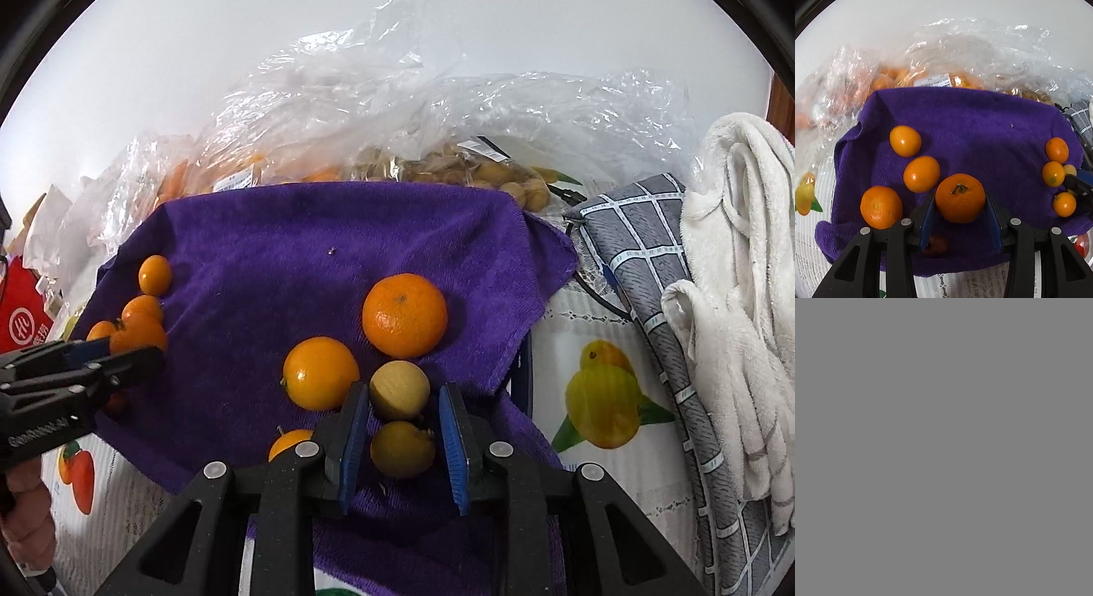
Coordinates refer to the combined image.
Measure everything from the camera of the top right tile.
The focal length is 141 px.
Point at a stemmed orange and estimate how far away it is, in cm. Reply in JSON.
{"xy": [960, 198], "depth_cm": 9.8}
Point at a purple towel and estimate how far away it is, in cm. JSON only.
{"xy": [974, 128], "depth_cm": 19.0}
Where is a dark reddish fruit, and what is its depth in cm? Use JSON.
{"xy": [936, 245], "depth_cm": 9.4}
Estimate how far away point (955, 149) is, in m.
0.165
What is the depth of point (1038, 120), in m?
0.215
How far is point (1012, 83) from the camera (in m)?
0.204
